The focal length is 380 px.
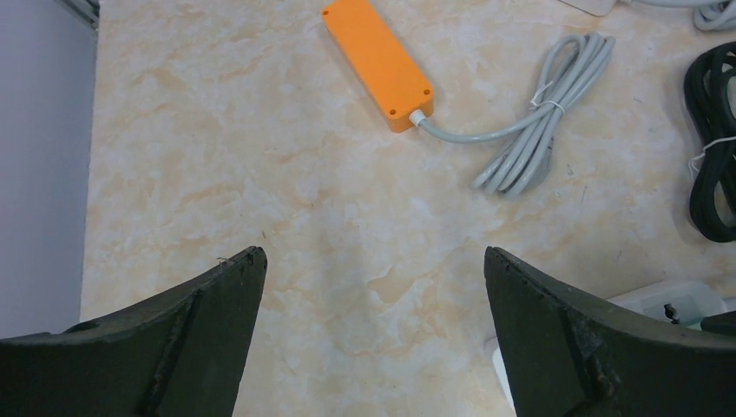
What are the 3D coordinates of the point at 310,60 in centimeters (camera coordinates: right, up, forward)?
(-7.1, 16.6, 41.8)

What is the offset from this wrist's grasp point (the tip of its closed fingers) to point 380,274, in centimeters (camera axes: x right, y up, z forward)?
(0.6, -4.0, 18.7)

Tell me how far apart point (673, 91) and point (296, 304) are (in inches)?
15.35

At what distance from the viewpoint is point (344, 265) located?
1.134 feet

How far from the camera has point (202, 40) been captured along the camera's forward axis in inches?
18.10

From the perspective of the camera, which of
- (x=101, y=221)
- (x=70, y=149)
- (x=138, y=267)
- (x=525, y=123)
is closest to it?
(x=525, y=123)

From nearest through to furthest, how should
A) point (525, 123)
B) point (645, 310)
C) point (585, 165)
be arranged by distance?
point (645, 310)
point (525, 123)
point (585, 165)

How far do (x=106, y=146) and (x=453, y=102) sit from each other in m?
0.406

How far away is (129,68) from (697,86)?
0.606 meters

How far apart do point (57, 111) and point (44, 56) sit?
0.073 m

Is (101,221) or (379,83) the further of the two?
(101,221)

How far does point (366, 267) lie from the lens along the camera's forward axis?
1.119ft

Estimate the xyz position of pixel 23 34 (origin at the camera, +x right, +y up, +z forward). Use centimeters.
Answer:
(-41.8, 20.7, 44.3)

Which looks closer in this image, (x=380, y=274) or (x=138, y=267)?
(x=380, y=274)

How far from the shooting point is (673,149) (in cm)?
31.7

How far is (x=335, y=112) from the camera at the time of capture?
15.47 inches

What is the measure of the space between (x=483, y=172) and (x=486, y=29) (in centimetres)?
17.4

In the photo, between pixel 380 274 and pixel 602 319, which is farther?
pixel 380 274

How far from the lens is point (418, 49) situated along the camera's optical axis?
394 millimetres

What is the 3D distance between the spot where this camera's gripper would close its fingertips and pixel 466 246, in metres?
0.198

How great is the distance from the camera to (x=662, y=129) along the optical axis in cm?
32.4

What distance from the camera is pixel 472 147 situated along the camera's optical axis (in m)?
0.353

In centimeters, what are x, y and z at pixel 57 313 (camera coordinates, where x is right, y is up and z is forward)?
(-34.0, -11.2, 39.8)

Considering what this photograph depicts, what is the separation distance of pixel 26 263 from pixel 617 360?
0.518m

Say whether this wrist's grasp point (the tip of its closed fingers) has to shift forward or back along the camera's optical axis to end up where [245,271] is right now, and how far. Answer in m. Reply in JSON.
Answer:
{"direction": "back", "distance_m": 0.022}

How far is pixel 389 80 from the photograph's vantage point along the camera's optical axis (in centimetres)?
35.5

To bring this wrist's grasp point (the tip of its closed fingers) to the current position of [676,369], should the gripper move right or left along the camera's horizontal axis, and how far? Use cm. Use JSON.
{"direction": "right", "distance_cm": 4.5}
